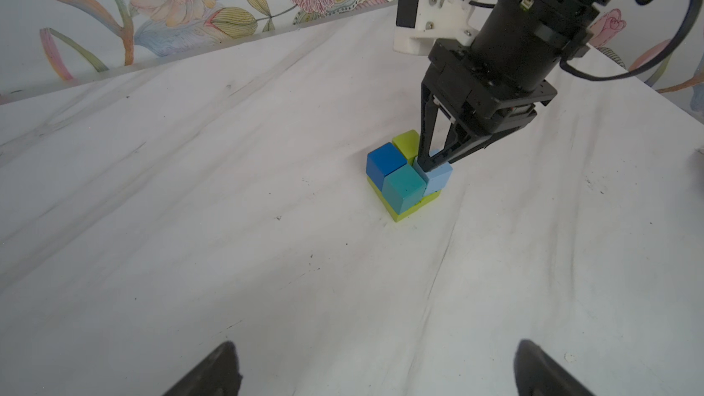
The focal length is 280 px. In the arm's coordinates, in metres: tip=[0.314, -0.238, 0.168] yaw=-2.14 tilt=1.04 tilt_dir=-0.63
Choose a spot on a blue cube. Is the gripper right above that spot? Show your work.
Blue cube: pixel (386, 159)
Going straight down, the gripper lands at: (356, 379)
Gap right in the picture ≈ 0.022 m
Gap up in the picture ≈ 0.175 m
Picture right, in the arm's axes = (cos(yaw), sin(yaw)) = (cos(-2.14), sin(-2.14)) = (-0.539, -0.842)
Picture up, in the arm's axes = (-sin(yaw), cos(yaw)) = (0.842, -0.539)
Move = gap right · picture right + gap up · picture up = 0.022 · (-0.539, -0.842) + 0.175 · (0.842, -0.539) = (0.135, -0.113) m
Target = tip + move = (0.314, -0.238) + (0.135, -0.113) = (0.449, -0.351) m
Distance to move = √(0.135² + (-0.113)²) = 0.176 m
Lined up (within 0.02 m)? 0.176 ≥ 0.02, so no
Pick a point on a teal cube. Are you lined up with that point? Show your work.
Teal cube: pixel (405, 185)
Going straight down, the gripper lands at: (356, 379)
Gap right in the picture ≈ 0.040 m
Gap up in the picture ≈ 0.147 m
Picture right, in the arm's axes = (cos(yaw), sin(yaw)) = (cos(-2.14), sin(-2.14)) = (-0.539, -0.842)
Picture up, in the arm's axes = (-sin(yaw), cos(yaw)) = (0.842, -0.539)
Move = gap right · picture right + gap up · picture up = 0.040 · (-0.539, -0.842) + 0.147 · (0.842, -0.539) = (0.102, -0.113) m
Target = tip + move = (0.314, -0.238) + (0.102, -0.113) = (0.416, -0.351) m
Distance to move = √(0.102² + (-0.113)²) = 0.152 m
Lined up (within 0.02 m)? 0.152 ≥ 0.02, so no
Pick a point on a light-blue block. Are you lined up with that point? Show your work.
Light-blue block: pixel (436, 178)
Going straight down, the gripper lands at: (356, 379)
Gap right in the picture ≈ 0.072 m
Gap up in the picture ≈ 0.158 m
Picture right, in the arm's axes = (cos(yaw), sin(yaw)) = (cos(-2.14), sin(-2.14)) = (-0.539, -0.842)
Picture up, in the arm's axes = (-sin(yaw), cos(yaw)) = (0.842, -0.539)
Move = gap right · picture right + gap up · picture up = 0.072 · (-0.539, -0.842) + 0.158 · (0.842, -0.539) = (0.094, -0.146) m
Target = tip + move = (0.314, -0.238) + (0.094, -0.146) = (0.408, -0.384) m
Distance to move = √(0.094² + (-0.146)²) = 0.174 m
Lined up (within 0.02 m)? 0.174 ≥ 0.02, so no
